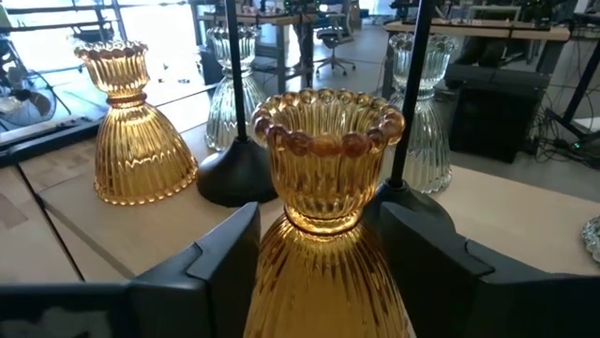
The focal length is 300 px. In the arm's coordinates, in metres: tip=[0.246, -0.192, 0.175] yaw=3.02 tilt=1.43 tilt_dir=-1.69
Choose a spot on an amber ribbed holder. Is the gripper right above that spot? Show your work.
Amber ribbed holder: pixel (146, 168)
Going straight down, the gripper lands at: (327, 217)
Offset right in the picture ≈ -0.107 m
Offset up in the picture ≈ 0.080 m
Picture right, in the arm's axes = (cos(yaw), sin(yaw)) = (cos(3.02), sin(3.02)) = (-0.993, 0.121)
Picture up, in the arm's axes = (-sin(yaw), cos(yaw)) = (-0.121, -0.993)
Move = offset right × picture right + offset up × picture up = -0.107 × (-0.993, 0.121) + 0.080 × (-0.121, -0.993) = (0.097, -0.092) m
Goal = tip + move = (0.246, -0.192) + (0.097, -0.092) = (0.343, -0.284) m
Distance to move = √(0.097² + (-0.092)²) = 0.134 m
Lined up (within 0.02 m)? 0.134 ≥ 0.02, so no
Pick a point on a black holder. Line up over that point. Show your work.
Black holder: pixel (234, 183)
Going straight down, the gripper lands at: (327, 217)
Offset right in the picture ≈ -0.051 m
Offset up in the picture ≈ 0.073 m
Picture right, in the arm's axes = (cos(yaw), sin(yaw)) = (cos(3.02), sin(3.02)) = (-0.993, 0.121)
Picture up, in the arm's axes = (-sin(yaw), cos(yaw)) = (-0.121, -0.993)
Move = offset right × picture right + offset up × picture up = -0.051 × (-0.993, 0.121) + 0.073 × (-0.121, -0.993) = (0.042, -0.079) m
Goal = tip + move = (0.246, -0.192) + (0.042, -0.079) = (0.288, -0.271) m
Distance to move = √(0.042² + (-0.079)²) = 0.089 m
Lined up already (within 0.02 m)? 0.089 ≥ 0.02, so no
